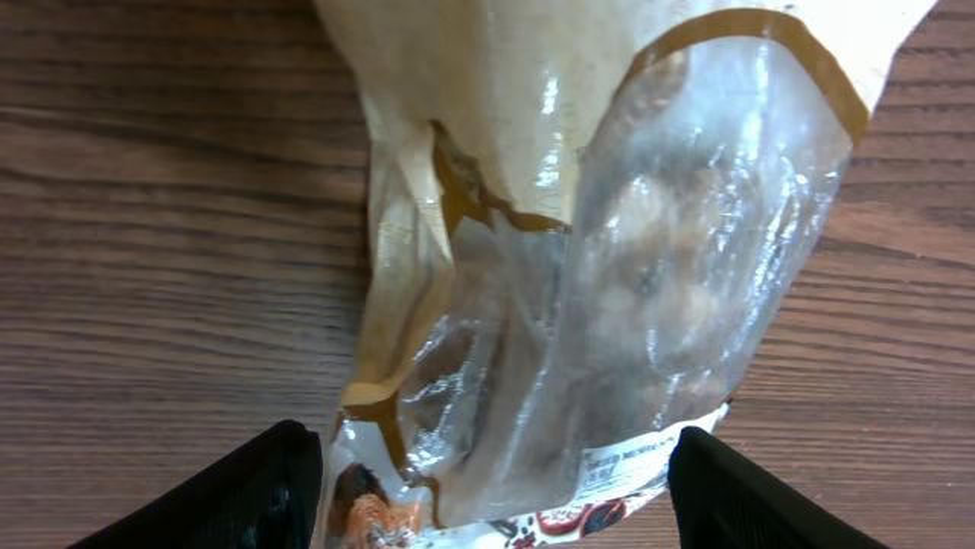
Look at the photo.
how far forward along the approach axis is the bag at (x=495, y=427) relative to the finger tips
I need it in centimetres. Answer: Around 1.2 centimeters
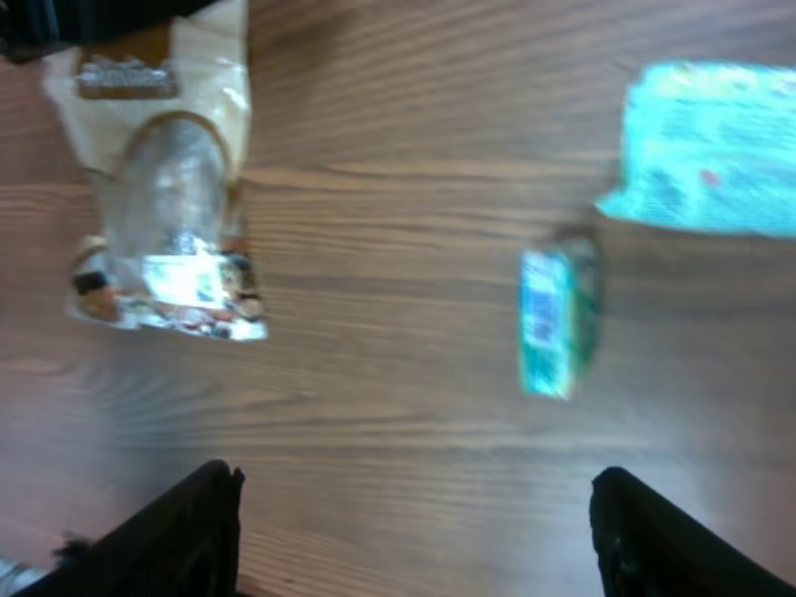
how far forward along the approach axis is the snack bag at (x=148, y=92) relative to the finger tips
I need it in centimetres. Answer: Around 29.7 centimeters
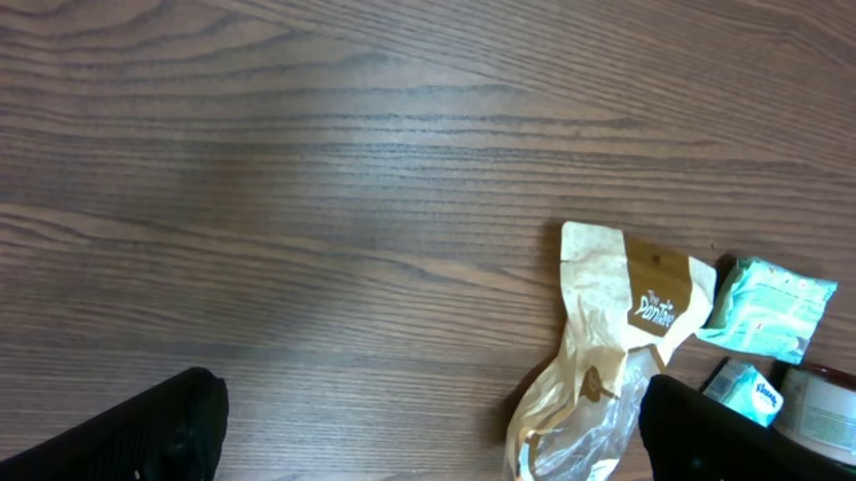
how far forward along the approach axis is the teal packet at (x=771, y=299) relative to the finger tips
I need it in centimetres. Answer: Around 21.2 centimeters
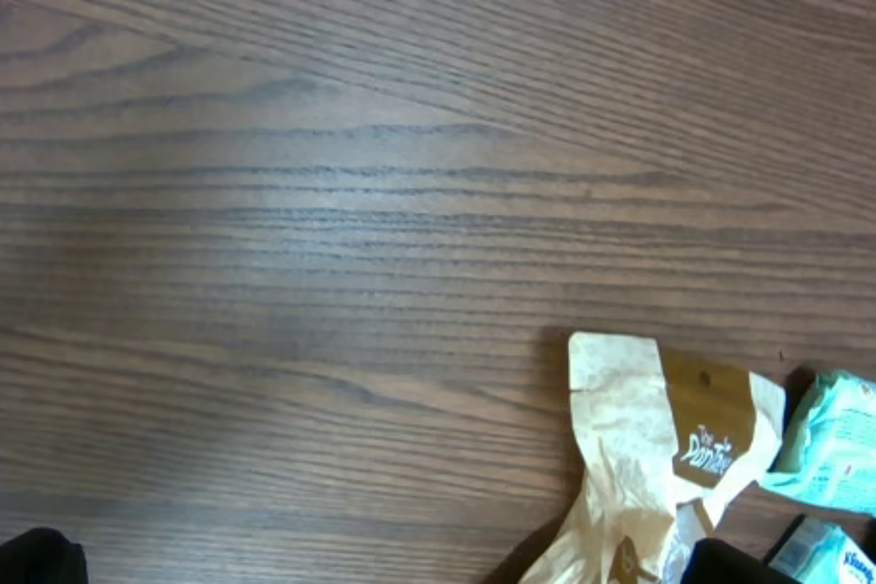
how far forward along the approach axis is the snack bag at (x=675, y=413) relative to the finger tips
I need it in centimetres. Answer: Around 16.9 centimeters
